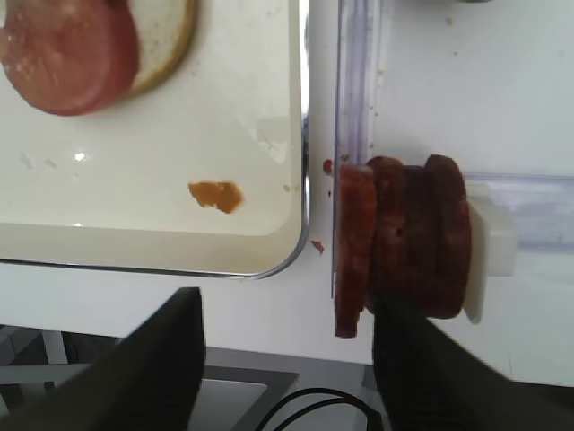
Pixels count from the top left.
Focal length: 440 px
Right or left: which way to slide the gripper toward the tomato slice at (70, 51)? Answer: Confirmed: left.
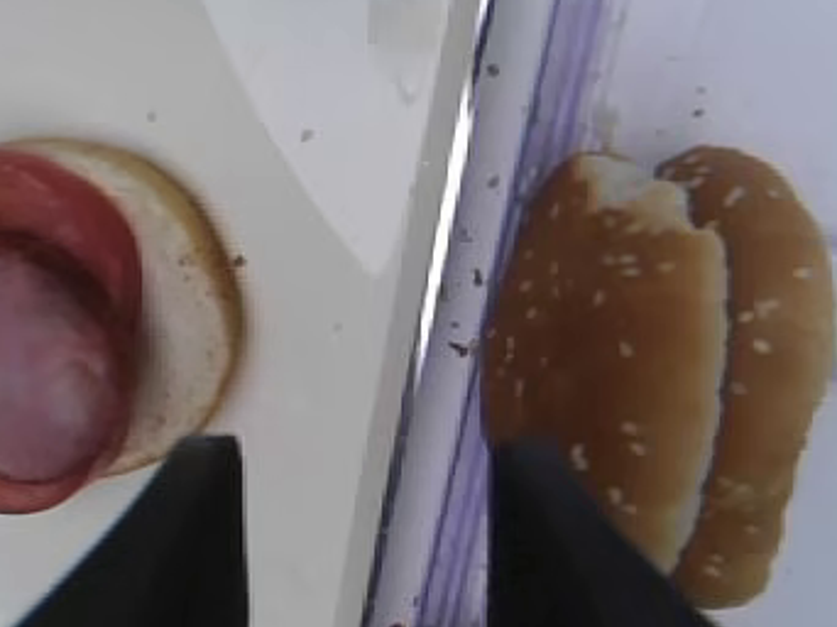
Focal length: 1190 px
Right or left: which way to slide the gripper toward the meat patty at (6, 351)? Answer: Confirmed: left.
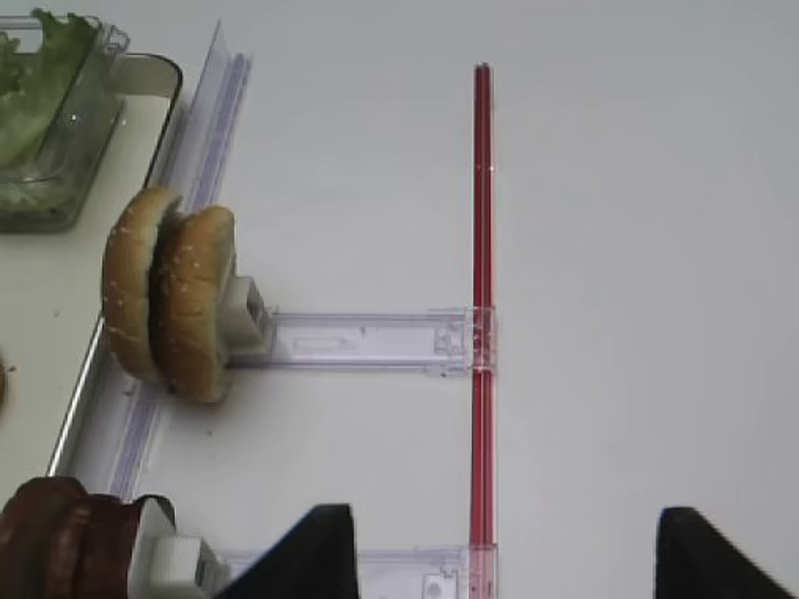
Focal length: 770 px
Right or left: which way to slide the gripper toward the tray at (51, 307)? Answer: Confirmed: left.
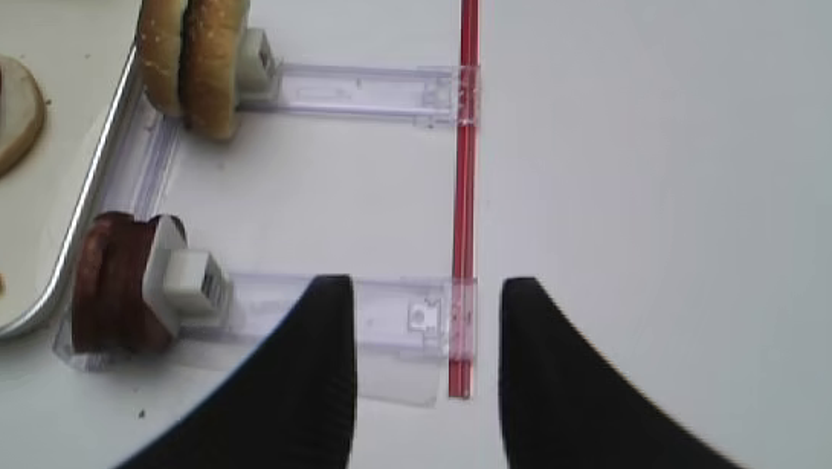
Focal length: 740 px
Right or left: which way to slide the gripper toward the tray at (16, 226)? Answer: Confirmed: left.
